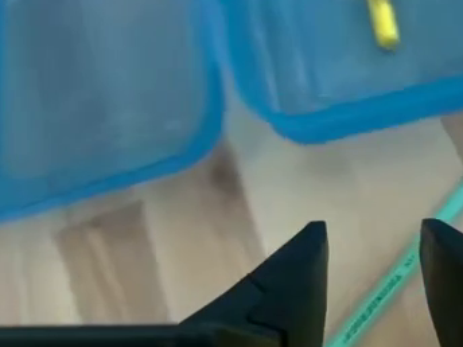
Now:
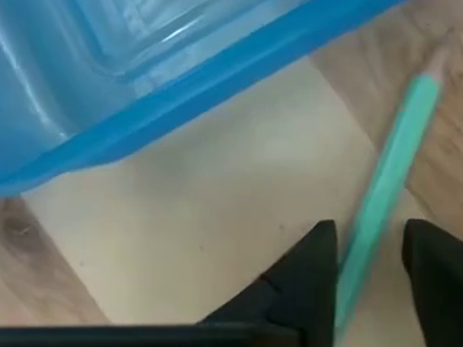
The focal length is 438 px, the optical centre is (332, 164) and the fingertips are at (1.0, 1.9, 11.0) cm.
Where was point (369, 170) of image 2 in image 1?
[455, 186]
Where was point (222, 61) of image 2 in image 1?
[382, 101]
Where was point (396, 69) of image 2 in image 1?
out of view
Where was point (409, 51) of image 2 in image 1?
out of view
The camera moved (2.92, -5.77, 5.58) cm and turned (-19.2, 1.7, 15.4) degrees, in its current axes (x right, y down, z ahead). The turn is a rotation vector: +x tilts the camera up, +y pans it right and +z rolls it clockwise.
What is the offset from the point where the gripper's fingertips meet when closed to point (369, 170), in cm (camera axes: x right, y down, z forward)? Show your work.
Match in image 1: (455, 186)
Lens distortion: small
With the camera's turn undone = (455, 186) rotated by (19.2, -1.7, -15.4) degrees = (428, 4)
Parallax in y = 4 - 170 = -166 px
Pixels from centre = 4 - 164 = -160 px
Depth = (focal length · move down - pixels from centre · move ahead) / parallax = (438 · (-5.77) - (-160) · 5.58) / (-166) = (-2527.26 - (-892.8)) / (-166) = -1634.46 / (-166) = 9.8 cm
Right of the camera = (x - centre x) · depth / focal length = (369 - 332) · 9.8 / 438 = 0.8 cm
Down from the camera = (y - centre y) · depth / focal length = (170 - 164) · 9.8 / 438 = 0.1 cm
From the fingertips = (right, down, depth) - fingertips = (0.8, 0.1, 9.8) - (1.0, 1.9, 11.0) = (-0.2, -1.8, -1.2) cm
Between the fingers? no
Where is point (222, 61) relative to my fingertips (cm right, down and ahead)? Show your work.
Match in image 1: (382, 101)
Lens distortion: small
With the camera's turn undone = (382, 101) rotated by (19.2, -1.7, -15.4) degrees = (332, -72)
Parallax in y = -72 - 61 = -133 px
Pixels from centre = -72 - 164 = -236 px
Depth = (focal length · move down - pixels from centre · move ahead) / parallax = (438 · (-5.77) - (-236) · 5.58) / (-133) = (-2527.26 - (-1316.88)) / (-133) = -1210.38 / (-133) = 9.1 cm
Right of the camera = (x - centre x) · depth / focal length = (222 - 332) · 9.1 / 438 = -2.3 cm
Down from the camera = (y - centre y) · depth / focal length = (61 - 164) · 9.1 / 438 = -2.1 cm
From the fingertips = (right, down, depth) - fingertips = (-2.3, -2.1, 9.1) - (1.0, 1.9, 11.0) = (-3.3, -4.0, -1.9) cm
Between the fingers? no
